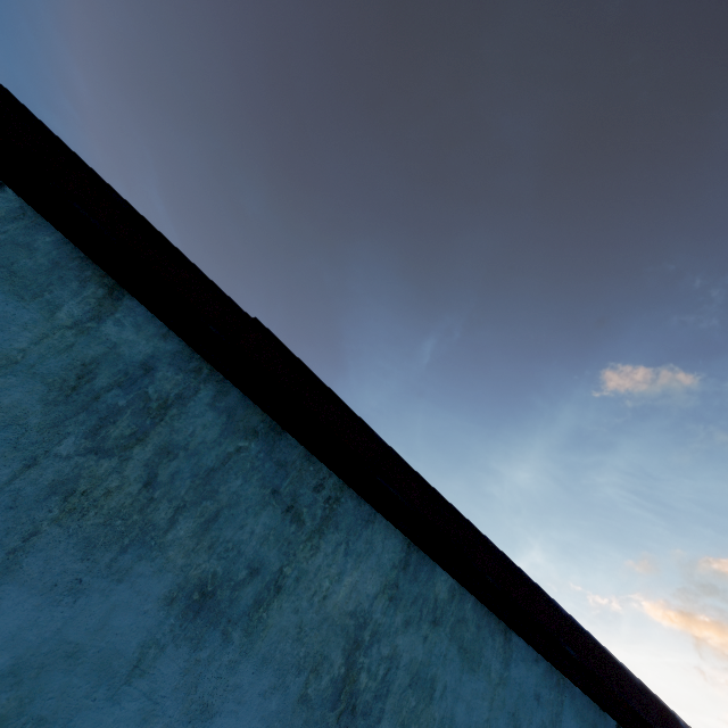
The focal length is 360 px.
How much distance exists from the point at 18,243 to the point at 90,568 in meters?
1.19

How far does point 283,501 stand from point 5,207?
1.56m

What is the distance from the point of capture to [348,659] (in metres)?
1.48

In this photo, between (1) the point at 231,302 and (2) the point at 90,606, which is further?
(1) the point at 231,302

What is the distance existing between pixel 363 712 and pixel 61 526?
1327 mm

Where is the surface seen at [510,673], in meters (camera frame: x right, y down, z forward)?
(0.74, 1.58, 1.85)

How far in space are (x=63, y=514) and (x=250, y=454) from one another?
62 cm

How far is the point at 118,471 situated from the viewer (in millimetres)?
1292

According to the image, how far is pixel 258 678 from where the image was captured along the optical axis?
131 centimetres

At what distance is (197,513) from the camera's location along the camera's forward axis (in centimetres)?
137

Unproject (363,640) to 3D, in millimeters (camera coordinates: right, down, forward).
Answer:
(-2, 1168, 1535)

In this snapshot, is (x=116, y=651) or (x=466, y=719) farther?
(x=466, y=719)

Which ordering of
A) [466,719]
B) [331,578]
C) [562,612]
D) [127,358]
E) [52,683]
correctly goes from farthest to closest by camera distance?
[562,612], [466,719], [331,578], [127,358], [52,683]

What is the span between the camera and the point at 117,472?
4.23 feet

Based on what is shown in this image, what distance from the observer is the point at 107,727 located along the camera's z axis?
3.54ft

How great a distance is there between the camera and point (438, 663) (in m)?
1.67

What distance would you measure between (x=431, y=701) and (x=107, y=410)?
1826 millimetres

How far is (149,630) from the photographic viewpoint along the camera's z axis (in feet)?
3.93

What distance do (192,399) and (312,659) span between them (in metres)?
1.12

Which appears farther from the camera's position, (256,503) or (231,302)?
(231,302)

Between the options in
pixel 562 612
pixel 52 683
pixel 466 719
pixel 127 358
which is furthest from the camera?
pixel 562 612

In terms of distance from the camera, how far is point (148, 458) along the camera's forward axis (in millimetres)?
1350

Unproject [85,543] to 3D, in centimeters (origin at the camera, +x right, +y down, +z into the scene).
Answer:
(-91, 58, 119)
